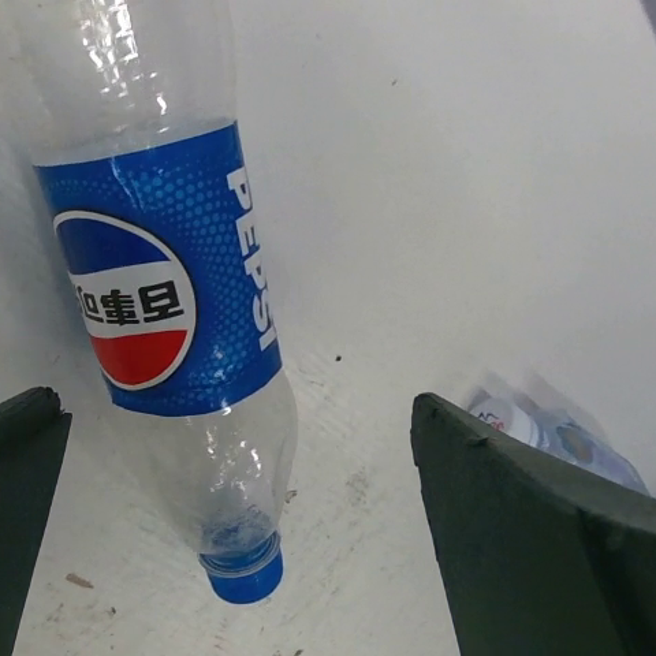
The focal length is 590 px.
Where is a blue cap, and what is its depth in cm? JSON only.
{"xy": [243, 574], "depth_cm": 21.5}
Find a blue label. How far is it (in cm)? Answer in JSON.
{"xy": [151, 205], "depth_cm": 14.7}
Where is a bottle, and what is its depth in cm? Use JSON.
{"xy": [545, 429], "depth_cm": 28.1}
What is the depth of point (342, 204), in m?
0.23
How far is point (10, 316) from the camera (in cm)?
19.4
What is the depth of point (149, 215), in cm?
14.7
